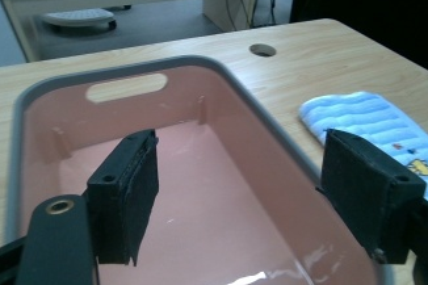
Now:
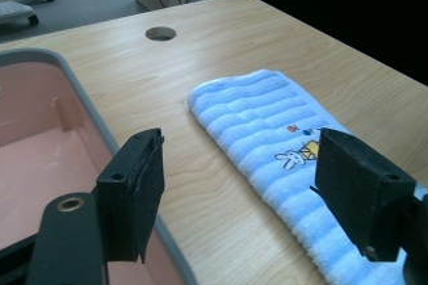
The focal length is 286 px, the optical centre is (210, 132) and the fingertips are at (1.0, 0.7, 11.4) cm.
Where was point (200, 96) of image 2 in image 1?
[313, 108]
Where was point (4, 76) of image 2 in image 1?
[174, 75]
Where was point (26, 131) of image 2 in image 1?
[167, 122]
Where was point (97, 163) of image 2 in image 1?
[236, 154]
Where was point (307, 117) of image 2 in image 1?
[410, 138]
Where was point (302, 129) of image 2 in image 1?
[406, 148]
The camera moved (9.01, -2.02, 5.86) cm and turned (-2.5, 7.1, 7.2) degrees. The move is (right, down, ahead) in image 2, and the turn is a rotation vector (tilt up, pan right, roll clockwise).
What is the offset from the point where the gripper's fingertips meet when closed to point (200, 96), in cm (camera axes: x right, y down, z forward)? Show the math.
Same point in image 1: (313, 108)
Lens distortion: small
Without the rotation = (313, 108) rotated by (2.5, -7.1, -7.2) degrees = (271, 86)
Parallax in x = 271 - 200 = 71 px
Pixels from centre = 271 - 210 = 61 px
Depth = (focal length × move right - pixels from centre × move ahead) / parallax = (286 × 9.01 - 61 × 5.86) / 71 = (2576.86 - 357.46) / 71 = 2219.4 / 71 = 31.3 cm
Right of the camera = (x - centre x) × depth / focal length = (200 - 210) × 31.3 / 286 = -1.1 cm
Down from the camera = (y - centre y) × depth / focal length = (96 - 132) × 31.3 / 286 = -3.9 cm
Offset = (right, down, depth) - fingertips = (-1.1, -3.9, 31.3) - (1.0, 0.7, 11.4) = (-2.1, -4.6, 19.9) cm
Is that point where the fingertips would close? no
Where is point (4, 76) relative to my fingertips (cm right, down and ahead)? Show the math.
Same point in image 1: (174, 75)
Lens distortion: small
Without the rotation = (174, 75) rotated by (2.5, -7.1, -7.2) degrees = (129, 68)
Parallax in x = 129 - 4 = 125 px
Pixels from centre = 129 - 210 = -81 px
Depth = (focal length × move right - pixels from centre × move ahead) / parallax = (286 × 9.01 - (-81) × 5.86) / 125 = (2576.86 - (-474.66)) / 125 = 3051.52 / 125 = 24.4 cm
Right of the camera ≈ -17.7 cm
Down from the camera ≈ -4.9 cm
Offset = (right, down, depth) - fingertips = (-17.7, -4.9, 24.4) - (1.0, 0.7, 11.4) = (-18.7, -5.6, 13.0) cm
Is that point where the fingertips would close? no
